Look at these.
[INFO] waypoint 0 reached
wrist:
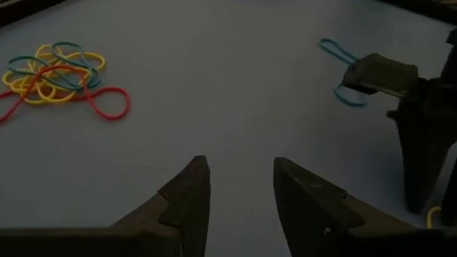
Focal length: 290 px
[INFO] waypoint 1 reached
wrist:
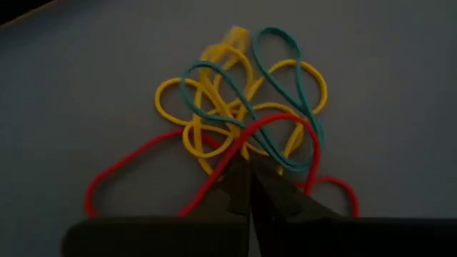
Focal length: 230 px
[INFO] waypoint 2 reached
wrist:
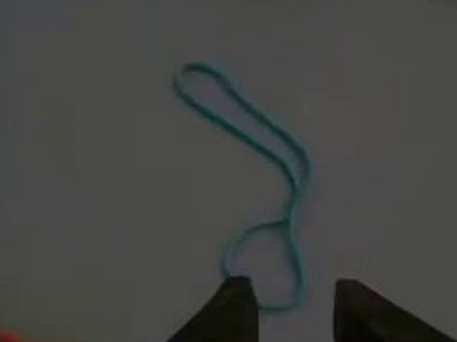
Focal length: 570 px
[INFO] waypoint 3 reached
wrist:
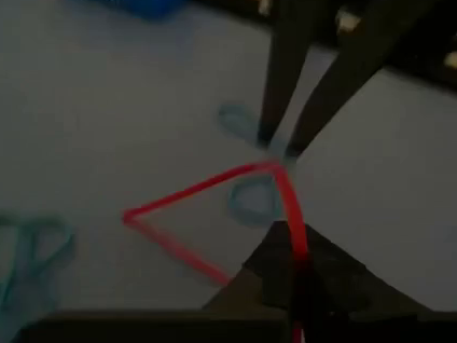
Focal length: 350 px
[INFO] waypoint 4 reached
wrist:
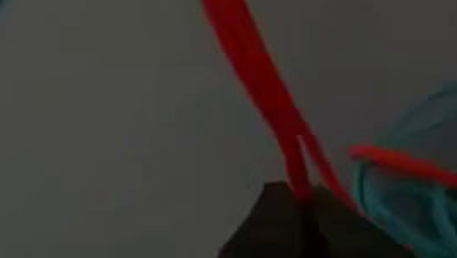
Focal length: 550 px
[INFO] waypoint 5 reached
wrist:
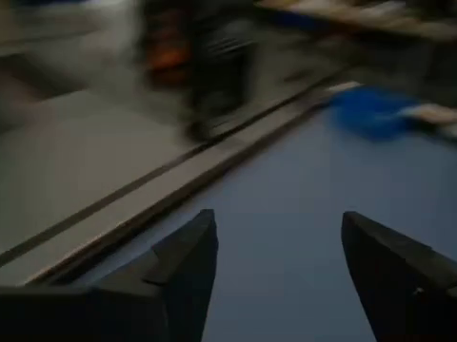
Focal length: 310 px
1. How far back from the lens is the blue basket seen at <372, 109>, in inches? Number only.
24.8
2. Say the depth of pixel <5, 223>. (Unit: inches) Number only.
57.0
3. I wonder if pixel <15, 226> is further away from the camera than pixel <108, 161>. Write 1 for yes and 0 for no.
0
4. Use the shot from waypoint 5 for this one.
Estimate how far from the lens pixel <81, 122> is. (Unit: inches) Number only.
85.7
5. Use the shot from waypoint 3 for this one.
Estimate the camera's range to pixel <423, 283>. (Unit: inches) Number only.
8.2
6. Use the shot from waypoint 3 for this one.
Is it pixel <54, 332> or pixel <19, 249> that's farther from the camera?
pixel <19, 249>
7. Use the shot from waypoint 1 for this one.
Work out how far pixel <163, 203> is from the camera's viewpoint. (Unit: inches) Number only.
3.7
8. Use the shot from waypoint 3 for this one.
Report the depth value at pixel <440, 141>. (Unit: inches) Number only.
13.6
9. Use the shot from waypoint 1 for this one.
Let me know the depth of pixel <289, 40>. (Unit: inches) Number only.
4.6
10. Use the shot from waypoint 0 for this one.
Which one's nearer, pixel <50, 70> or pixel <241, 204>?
pixel <241, 204>
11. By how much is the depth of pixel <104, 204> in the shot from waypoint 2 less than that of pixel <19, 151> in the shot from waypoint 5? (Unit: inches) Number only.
66.6
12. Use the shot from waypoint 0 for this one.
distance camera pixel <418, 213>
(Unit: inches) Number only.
8.7
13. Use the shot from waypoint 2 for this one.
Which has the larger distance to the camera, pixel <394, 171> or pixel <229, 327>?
pixel <394, 171>
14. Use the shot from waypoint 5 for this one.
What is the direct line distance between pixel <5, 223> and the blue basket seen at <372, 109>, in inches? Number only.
62.0
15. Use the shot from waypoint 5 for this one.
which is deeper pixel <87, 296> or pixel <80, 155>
pixel <80, 155>
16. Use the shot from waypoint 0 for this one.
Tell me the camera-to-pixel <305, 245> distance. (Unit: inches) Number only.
3.1
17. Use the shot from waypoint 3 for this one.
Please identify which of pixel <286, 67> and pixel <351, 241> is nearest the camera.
pixel <286, 67>
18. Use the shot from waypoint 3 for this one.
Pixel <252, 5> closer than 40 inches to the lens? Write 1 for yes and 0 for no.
1
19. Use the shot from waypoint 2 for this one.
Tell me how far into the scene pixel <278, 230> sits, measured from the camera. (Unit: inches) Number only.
9.4
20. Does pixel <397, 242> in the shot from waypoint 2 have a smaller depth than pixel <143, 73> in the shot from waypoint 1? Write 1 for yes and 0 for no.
0
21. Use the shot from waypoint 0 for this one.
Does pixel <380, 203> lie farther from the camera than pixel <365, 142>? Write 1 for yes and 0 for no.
0
